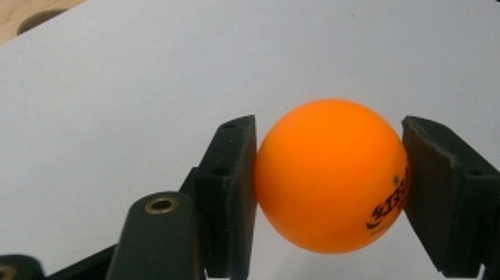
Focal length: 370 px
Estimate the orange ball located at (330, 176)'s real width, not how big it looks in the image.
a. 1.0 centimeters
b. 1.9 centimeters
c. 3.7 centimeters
c. 3.7 centimeters
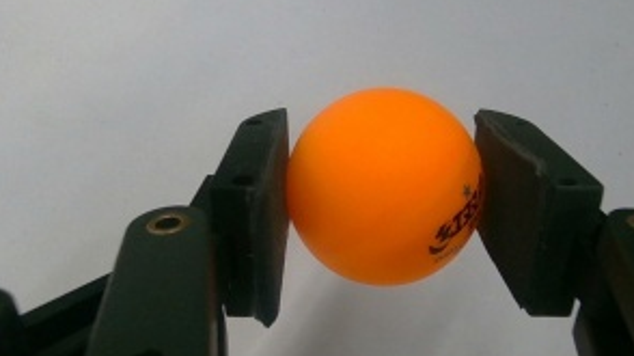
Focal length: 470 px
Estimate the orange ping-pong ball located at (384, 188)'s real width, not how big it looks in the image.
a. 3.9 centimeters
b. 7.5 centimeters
a. 3.9 centimeters
